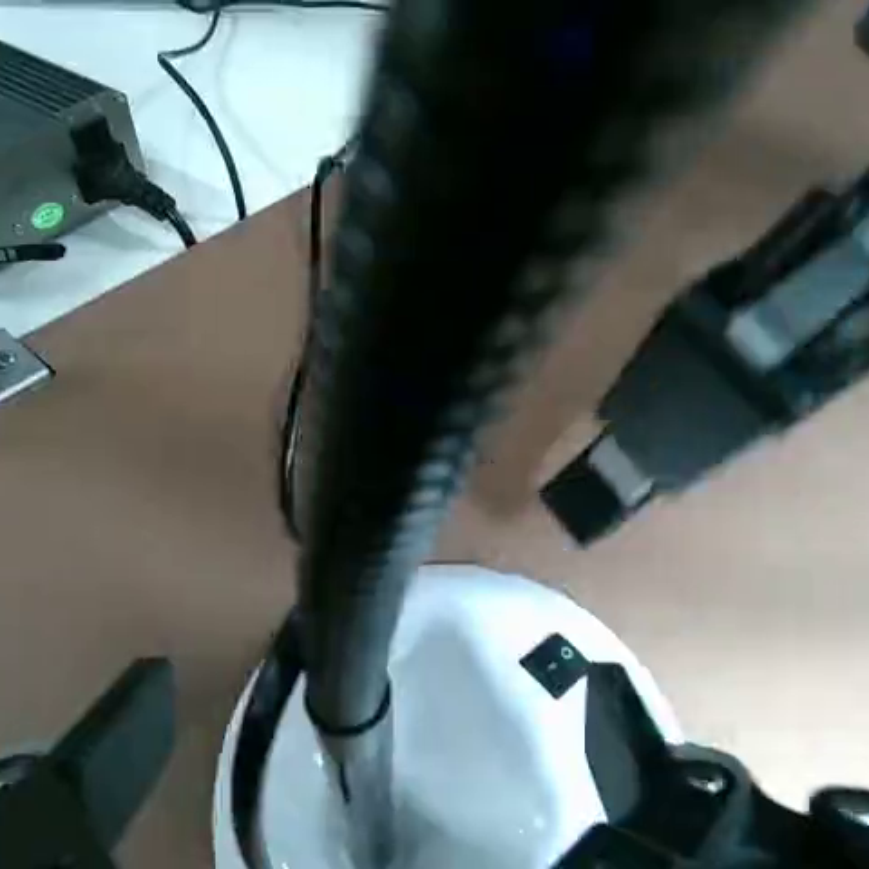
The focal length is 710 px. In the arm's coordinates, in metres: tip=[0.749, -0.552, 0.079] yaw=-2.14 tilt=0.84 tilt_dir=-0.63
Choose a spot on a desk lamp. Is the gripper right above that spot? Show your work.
Desk lamp: pixel (509, 779)
Where the gripper would land: (382, 763)
Error right in the picture ~ 0.037 m
Error up in the picture ~ -0.005 m
Picture right, in the arm's axes = (cos(yaw), sin(yaw)) = (cos(-2.14), sin(-2.14)) = (-0.539, -0.842)
Picture up, in the arm's axes = (-sin(yaw), cos(yaw)) = (0.842, -0.539)
Move = error right * picture right + error up * picture up = 0.037 * (-0.539, -0.842) + (-0.005) * (0.842, -0.539) = (-0.024, -0.028) m
Goal = tip + move = (0.749, -0.552) + (-0.024, -0.028) = (0.725, -0.580) m
Length of the move = sqrt((-0.024)**2 + (-0.028)**2) = 0.037 m
Lined up (within 0.02 m)? 0.037 >= 0.02, so no
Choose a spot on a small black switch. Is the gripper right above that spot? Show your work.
Small black switch: pixel (553, 667)
Where the gripper would land: (382, 763)
Error right in the picture ~ 0.052 m
Error up in the picture ~ 0.028 m
Picture right, in the arm's axes = (cos(yaw), sin(yaw)) = (cos(-2.14), sin(-2.14)) = (-0.539, -0.842)
Picture up, in the arm's axes = (-sin(yaw), cos(yaw)) = (0.842, -0.539)
Move = error right * picture right + error up * picture up = 0.052 * (-0.539, -0.842) + 0.028 * (0.842, -0.539) = (-0.004, -0.059) m
Goal = tip + move = (0.749, -0.552) + (-0.004, -0.059) = (0.745, -0.611) m
Length of the move = sqrt((-0.004)**2 + (-0.059)**2) = 0.059 m
Lined up (within 0.02 m)? 0.059 >= 0.02, so no
